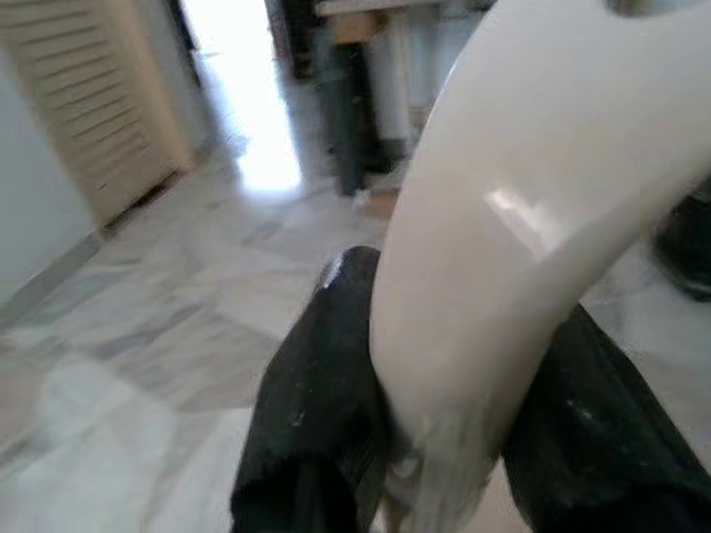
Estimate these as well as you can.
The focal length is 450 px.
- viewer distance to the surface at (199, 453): 940 millimeters
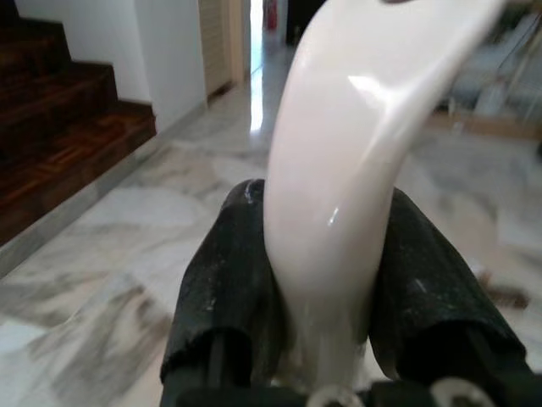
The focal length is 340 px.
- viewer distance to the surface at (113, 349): 877 millimeters
